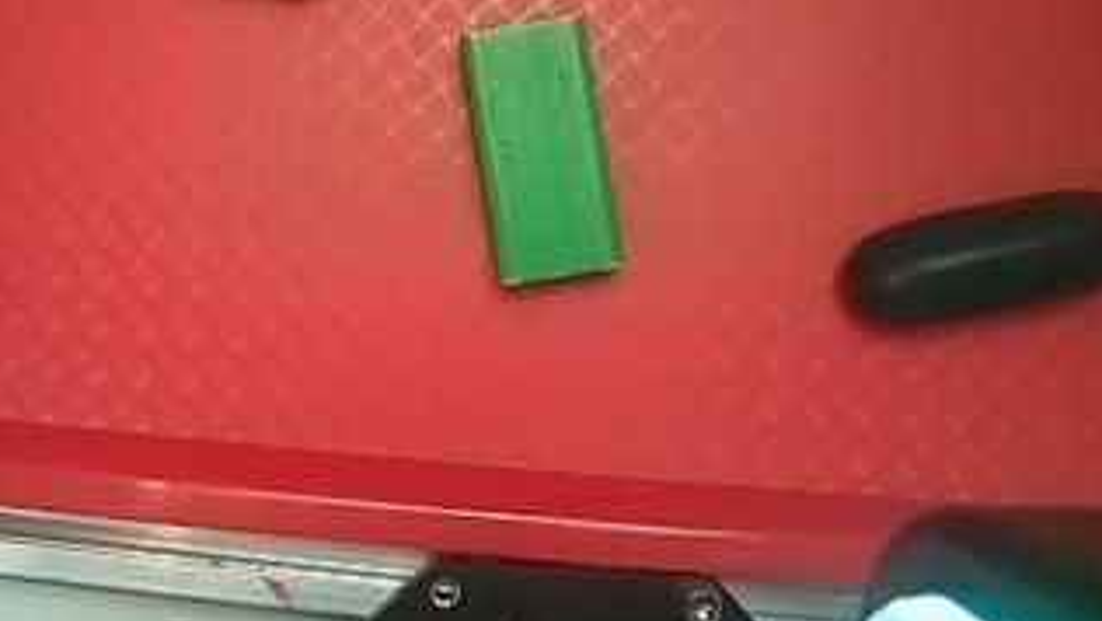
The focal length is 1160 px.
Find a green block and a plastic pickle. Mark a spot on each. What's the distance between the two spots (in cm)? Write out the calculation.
Green block: at (542, 151), depth ≈ 27.4 cm
Plastic pickle: at (995, 256), depth ≈ 26.5 cm
Offset across the image ≈ 10.8 cm
Depth offset = 27.4 - 26.5 = 0.9 cm
Distance = √(offset across the image² + depth offset²) = √(10.8² + 0.9²) = 10.8 cm
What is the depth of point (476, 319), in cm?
28.3
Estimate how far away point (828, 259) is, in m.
0.282
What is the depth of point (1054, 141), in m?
0.283
